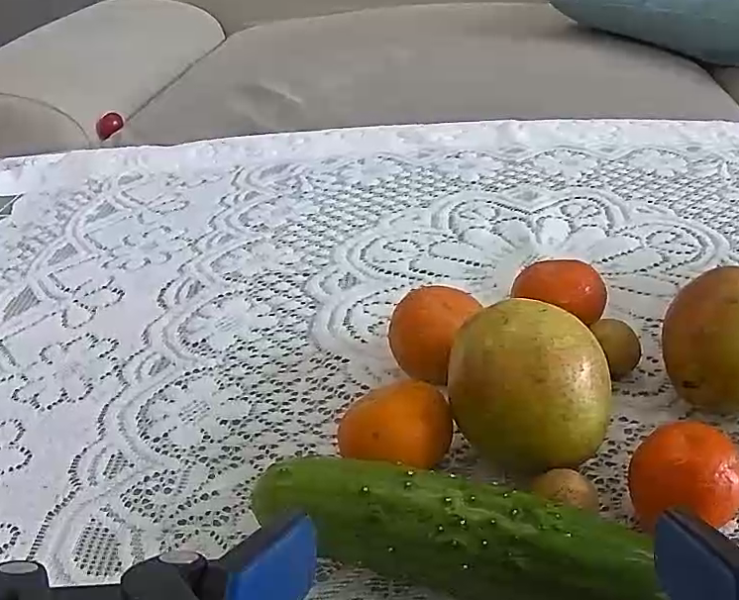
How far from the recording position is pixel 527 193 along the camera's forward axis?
51.3 centimetres

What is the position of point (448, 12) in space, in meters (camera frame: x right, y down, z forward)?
(0.109, -0.443, 1.072)

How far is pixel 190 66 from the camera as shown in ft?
3.610

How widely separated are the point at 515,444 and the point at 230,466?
4.91 inches

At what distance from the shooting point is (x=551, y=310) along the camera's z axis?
27.2 centimetres

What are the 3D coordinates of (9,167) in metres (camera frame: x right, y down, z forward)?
(-0.384, -0.142, 0.709)

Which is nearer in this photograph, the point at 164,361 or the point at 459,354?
the point at 459,354

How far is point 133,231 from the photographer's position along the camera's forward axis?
1.755ft

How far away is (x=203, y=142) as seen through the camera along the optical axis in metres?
0.693

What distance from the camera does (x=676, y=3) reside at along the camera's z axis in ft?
2.609

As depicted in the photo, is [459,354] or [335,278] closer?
[459,354]

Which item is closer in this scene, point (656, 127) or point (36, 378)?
point (36, 378)

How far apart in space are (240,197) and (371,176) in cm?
10.2

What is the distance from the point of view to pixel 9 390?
37.6cm

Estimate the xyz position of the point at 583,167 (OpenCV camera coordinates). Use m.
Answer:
(0.163, -0.104, 0.548)

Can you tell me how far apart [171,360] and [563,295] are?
203 millimetres

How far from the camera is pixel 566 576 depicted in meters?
0.206

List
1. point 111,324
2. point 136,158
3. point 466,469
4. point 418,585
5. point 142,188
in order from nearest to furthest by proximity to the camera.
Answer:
point 418,585 < point 466,469 < point 111,324 < point 142,188 < point 136,158

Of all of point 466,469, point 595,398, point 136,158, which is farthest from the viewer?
point 136,158

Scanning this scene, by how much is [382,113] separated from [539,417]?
52.6 cm

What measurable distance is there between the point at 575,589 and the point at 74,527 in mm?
206

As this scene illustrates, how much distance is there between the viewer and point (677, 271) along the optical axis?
40.5 centimetres

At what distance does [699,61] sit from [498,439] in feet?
2.586
